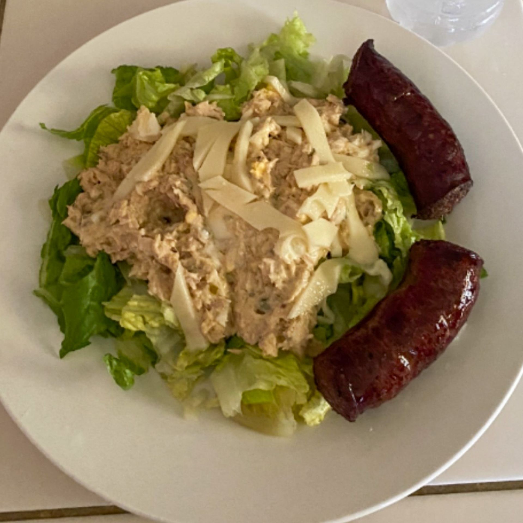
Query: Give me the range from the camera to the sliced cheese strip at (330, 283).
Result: Depth: 44.6 cm.
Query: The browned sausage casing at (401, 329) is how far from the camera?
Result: Estimated at 41.6 cm.
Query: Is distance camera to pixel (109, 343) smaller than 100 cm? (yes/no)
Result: Yes.
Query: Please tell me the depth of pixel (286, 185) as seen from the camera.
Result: Roughly 45.9 cm from the viewpoint.
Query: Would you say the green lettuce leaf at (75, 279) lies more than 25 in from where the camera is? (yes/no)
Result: No.
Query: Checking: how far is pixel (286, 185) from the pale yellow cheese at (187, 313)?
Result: The distance is about 8.0 cm.
